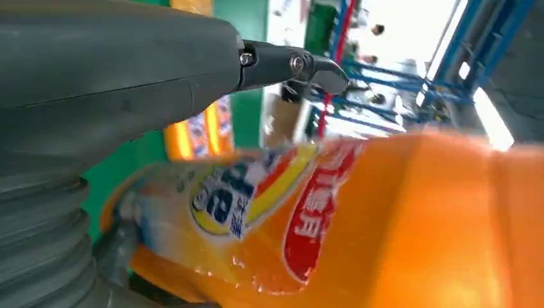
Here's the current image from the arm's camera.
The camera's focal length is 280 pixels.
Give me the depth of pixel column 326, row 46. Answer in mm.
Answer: ~2228 mm
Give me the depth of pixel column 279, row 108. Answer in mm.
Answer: ~1065 mm
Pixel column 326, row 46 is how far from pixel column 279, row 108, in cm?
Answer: ~141.6 cm
